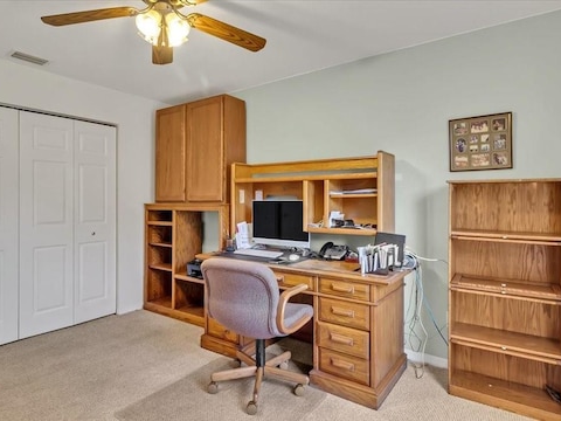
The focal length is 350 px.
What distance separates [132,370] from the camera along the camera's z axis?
253cm

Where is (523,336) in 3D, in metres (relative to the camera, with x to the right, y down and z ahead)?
(1.51, 0.79, 2.29)

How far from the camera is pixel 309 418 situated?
6.66ft

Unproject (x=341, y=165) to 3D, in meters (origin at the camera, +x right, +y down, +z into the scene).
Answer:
(0.48, -0.36, 2.84)

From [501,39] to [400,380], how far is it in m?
2.38

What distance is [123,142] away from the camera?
149 inches

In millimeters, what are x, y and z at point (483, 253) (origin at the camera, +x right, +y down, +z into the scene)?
(1358, 286, 2441)

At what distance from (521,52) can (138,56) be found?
2761 millimetres

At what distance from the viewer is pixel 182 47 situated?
2.68m

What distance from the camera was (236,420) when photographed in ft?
6.50

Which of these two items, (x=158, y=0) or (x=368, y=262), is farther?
(x=368, y=262)

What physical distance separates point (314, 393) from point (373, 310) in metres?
0.67

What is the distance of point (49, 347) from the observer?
2.89m

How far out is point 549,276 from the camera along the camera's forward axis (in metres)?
2.27

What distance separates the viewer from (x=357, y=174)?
263cm

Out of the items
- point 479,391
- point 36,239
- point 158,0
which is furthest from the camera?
point 36,239

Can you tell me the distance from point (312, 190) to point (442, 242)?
1.04 metres

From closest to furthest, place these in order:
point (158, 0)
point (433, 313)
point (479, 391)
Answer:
point (158, 0) → point (479, 391) → point (433, 313)

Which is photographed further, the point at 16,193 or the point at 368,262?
the point at 16,193

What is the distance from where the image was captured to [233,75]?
326 cm

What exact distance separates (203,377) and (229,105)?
241 cm

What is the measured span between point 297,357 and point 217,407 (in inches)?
34.8

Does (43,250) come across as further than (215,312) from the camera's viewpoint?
Yes
